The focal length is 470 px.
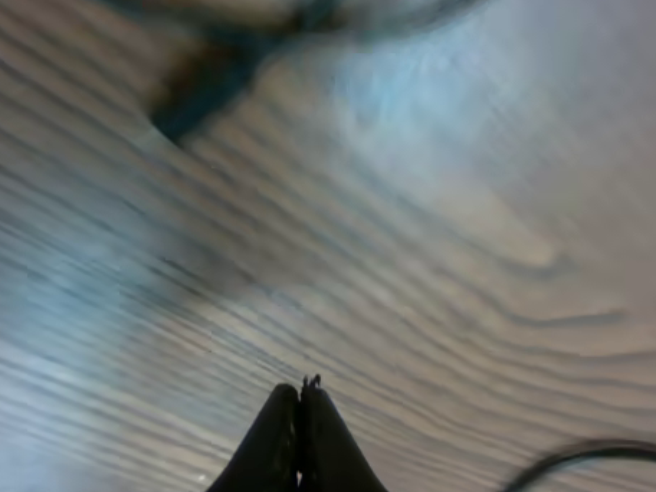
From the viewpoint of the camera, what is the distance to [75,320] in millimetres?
132

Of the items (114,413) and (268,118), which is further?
(114,413)

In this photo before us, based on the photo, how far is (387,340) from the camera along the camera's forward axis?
0.499 feet

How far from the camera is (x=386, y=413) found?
168 millimetres

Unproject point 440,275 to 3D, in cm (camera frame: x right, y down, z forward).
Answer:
(3.4, 0.9, 14.2)

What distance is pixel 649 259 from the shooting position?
15.1 centimetres

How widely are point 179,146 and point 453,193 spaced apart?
7.4cm

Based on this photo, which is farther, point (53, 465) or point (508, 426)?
point (508, 426)

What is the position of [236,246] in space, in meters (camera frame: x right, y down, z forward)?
(-0.025, 0.000, 0.128)

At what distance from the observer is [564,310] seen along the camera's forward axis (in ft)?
0.512

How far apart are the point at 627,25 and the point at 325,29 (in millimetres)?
73

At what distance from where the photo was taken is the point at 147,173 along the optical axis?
115 millimetres

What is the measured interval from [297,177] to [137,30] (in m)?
0.050

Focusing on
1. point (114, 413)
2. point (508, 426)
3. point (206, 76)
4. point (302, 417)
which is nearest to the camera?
point (302, 417)

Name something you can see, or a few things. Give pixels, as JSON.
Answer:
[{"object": "dark cord", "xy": [609, 451]}]

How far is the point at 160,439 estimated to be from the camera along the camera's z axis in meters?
0.160

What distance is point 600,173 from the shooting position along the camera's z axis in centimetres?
13.3
